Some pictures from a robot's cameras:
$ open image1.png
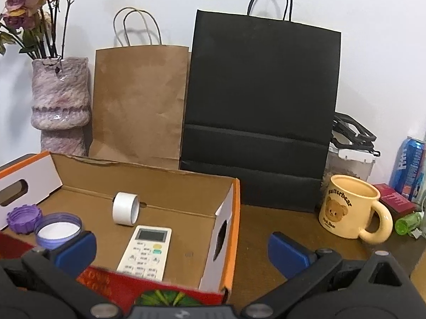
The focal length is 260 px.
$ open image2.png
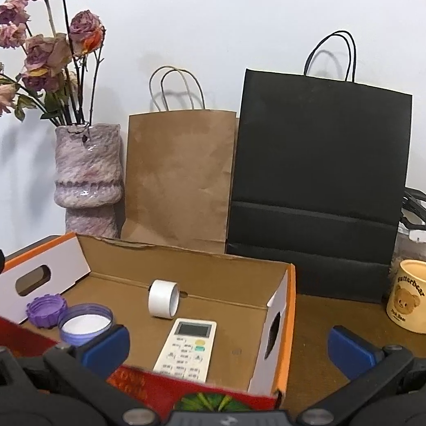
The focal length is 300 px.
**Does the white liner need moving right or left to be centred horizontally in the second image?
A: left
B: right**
B

